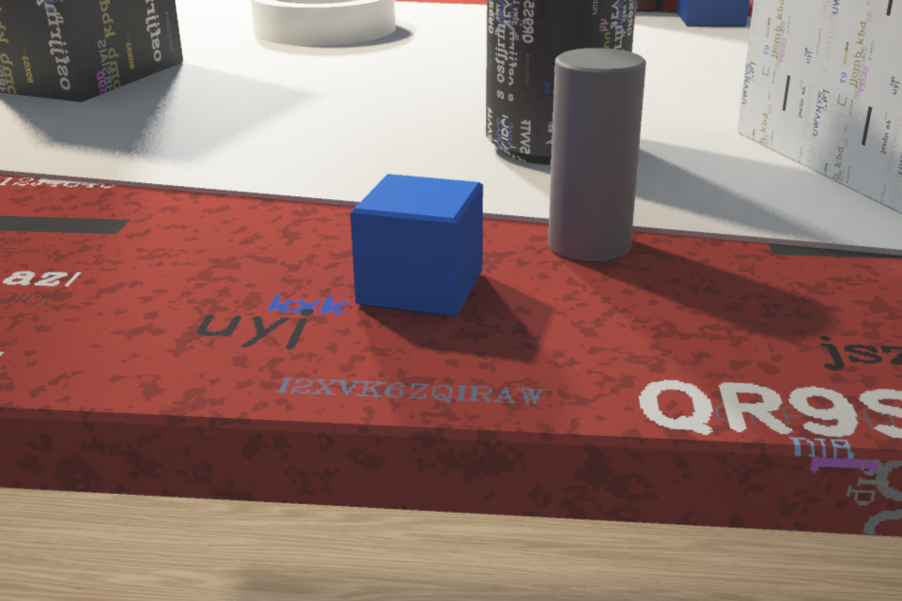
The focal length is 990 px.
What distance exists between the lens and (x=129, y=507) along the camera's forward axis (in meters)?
1.37

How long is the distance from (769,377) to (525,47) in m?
0.19

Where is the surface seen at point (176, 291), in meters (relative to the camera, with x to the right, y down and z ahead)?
(-0.092, -0.003, 0.330)

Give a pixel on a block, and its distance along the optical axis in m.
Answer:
(417, 244), 0.303 m

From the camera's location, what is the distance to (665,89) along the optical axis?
535 mm

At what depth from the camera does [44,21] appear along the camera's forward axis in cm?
50.7

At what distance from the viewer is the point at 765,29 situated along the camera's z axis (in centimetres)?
43.5

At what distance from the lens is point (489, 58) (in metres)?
0.42

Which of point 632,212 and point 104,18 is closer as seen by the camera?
point 632,212

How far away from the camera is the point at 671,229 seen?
368mm

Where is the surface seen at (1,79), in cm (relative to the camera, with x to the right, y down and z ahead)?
(-24.2, -11.9, 53.5)

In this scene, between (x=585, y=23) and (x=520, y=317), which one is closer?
(x=520, y=317)

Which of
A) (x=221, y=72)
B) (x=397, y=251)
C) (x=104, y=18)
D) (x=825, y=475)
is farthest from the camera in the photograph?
(x=221, y=72)

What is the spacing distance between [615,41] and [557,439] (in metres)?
0.21

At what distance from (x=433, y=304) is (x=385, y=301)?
0.052ft

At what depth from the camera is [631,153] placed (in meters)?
0.33

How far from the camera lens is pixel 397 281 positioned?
311 millimetres

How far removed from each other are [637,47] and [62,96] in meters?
0.34
